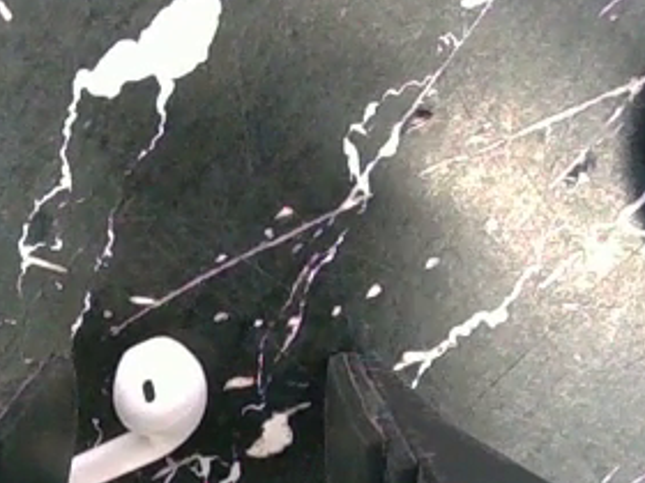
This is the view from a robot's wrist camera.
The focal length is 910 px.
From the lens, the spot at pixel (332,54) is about 15 centimeters away.
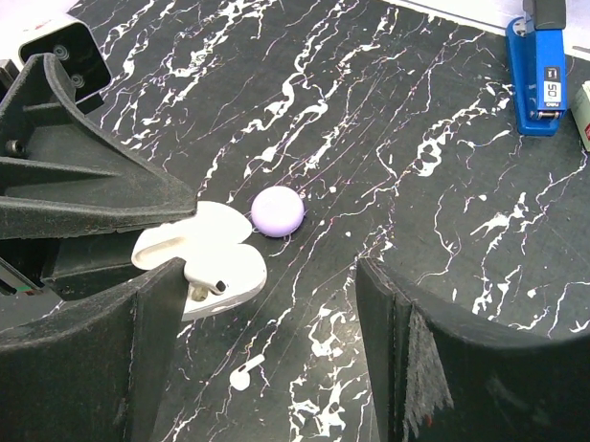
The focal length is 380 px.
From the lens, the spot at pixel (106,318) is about 8 centimeters away.
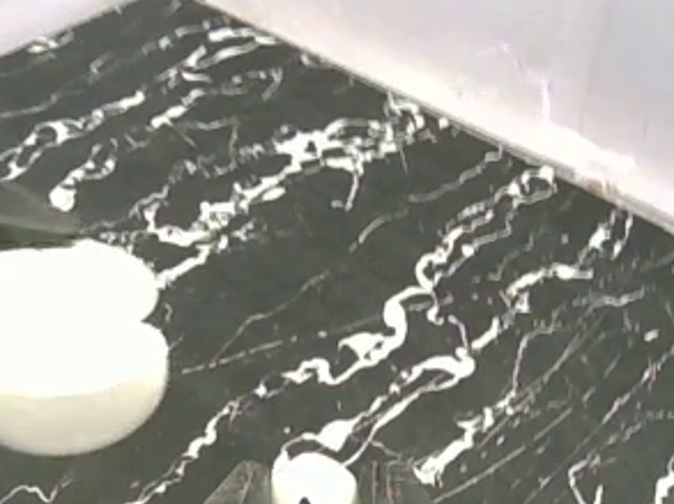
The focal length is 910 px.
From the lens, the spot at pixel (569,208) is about 56 centimeters away.
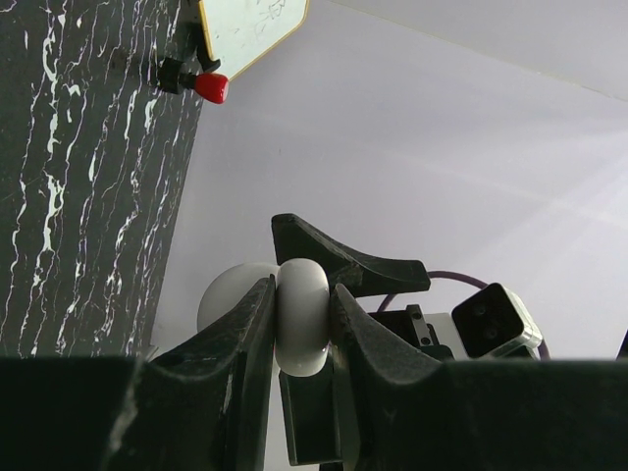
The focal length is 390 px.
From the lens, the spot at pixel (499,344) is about 24 centimeters away.
